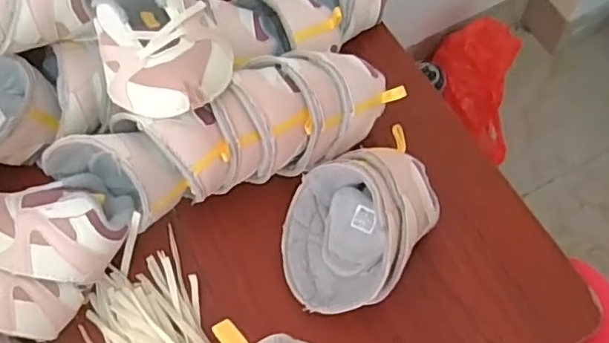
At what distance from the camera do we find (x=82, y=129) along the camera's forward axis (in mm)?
530

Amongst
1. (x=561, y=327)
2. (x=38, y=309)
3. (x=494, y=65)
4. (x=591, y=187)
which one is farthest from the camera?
(x=591, y=187)

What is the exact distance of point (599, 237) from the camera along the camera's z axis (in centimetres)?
105.3

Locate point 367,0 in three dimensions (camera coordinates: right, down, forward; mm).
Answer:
(65, -174, 595)

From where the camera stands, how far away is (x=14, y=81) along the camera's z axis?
560 mm

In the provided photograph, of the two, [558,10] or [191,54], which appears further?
[558,10]

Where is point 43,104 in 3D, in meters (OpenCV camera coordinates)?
(-0.234, -0.060, 0.524)

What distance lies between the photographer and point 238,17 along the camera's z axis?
1.755 feet

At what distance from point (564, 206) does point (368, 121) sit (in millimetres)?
728

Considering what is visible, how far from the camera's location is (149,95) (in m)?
0.454

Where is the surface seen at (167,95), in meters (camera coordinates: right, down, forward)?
(-0.105, -0.058, 0.448)

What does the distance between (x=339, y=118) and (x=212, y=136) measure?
108 mm

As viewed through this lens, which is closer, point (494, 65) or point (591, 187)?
point (494, 65)

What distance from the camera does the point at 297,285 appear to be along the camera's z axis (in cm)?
50.3

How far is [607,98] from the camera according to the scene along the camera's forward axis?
128.5 cm

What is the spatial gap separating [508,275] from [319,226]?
171mm

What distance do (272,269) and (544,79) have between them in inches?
35.68

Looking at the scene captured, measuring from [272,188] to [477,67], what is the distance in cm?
62.9

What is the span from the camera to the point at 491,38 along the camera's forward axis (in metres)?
1.006

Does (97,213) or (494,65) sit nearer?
(97,213)

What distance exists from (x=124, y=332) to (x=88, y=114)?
0.642 ft

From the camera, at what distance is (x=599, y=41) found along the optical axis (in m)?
1.300

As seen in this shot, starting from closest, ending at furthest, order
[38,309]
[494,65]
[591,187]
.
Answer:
[38,309] < [494,65] < [591,187]
